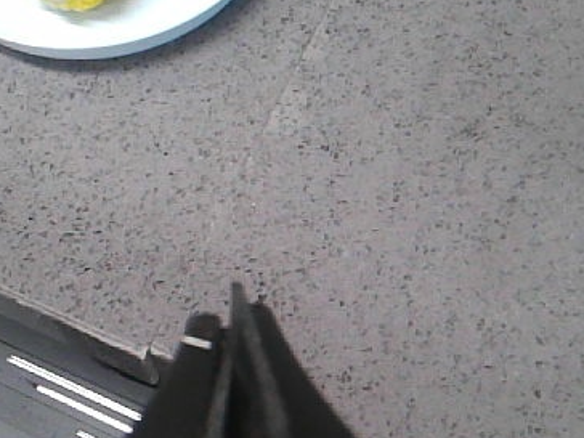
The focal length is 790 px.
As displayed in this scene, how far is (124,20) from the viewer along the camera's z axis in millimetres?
372

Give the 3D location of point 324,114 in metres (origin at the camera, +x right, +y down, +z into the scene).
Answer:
(0.015, -0.047, 0.354)

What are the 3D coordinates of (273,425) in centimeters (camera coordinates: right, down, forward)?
(-0.2, 2.1, 8.4)

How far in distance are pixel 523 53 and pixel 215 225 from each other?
0.165 metres

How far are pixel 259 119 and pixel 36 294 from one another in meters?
0.122

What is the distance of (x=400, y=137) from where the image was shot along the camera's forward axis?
1.148 feet

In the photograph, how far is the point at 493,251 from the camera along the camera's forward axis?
1.071 ft

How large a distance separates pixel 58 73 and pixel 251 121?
0.312 feet

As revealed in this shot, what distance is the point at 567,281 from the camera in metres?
0.322

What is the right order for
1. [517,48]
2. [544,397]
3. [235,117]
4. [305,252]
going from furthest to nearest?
[517,48], [235,117], [305,252], [544,397]

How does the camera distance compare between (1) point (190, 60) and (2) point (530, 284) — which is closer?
(2) point (530, 284)

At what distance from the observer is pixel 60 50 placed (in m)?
0.347

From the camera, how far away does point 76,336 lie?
0.315 m

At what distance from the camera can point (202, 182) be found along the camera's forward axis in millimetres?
336

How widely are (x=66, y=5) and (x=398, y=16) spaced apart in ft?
0.521

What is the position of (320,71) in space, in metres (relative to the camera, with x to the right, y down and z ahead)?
(0.013, -0.068, 0.365)

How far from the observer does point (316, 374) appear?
0.301 metres

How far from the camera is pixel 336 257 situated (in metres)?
0.323

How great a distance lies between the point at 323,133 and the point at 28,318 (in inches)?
5.86

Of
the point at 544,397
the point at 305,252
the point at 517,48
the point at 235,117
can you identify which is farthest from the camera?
the point at 517,48

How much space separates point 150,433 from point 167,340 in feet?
0.741

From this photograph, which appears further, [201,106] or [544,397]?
[201,106]
